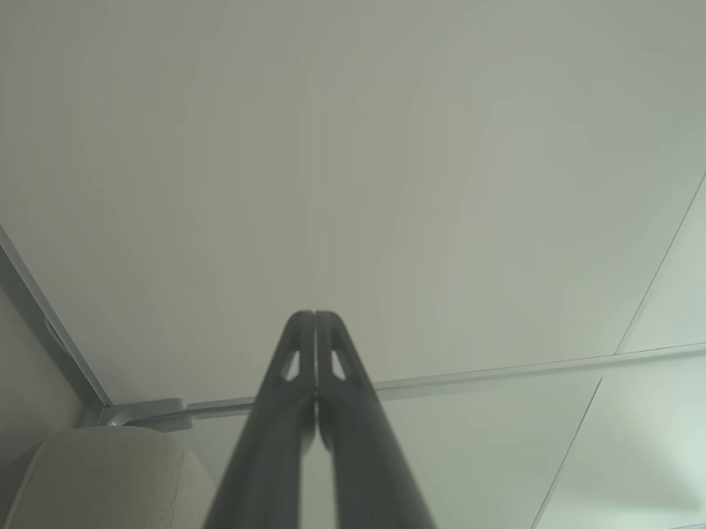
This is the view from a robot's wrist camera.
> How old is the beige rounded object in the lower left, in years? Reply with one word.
Unknown
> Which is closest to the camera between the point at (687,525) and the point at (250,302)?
point at (250,302)
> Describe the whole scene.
Large, smooth pale panels fill most of the view, with thin dark seams and a narrow rail between them. A beige rounded object sits in the lower left corner, and the gray gripper jaws point in from the bottom. The light is dim, with a greenish tint.
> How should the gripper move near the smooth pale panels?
Slowly, without scraping the surface.
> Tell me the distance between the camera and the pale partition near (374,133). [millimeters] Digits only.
572
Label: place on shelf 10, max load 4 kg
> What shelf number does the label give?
Shelf 10
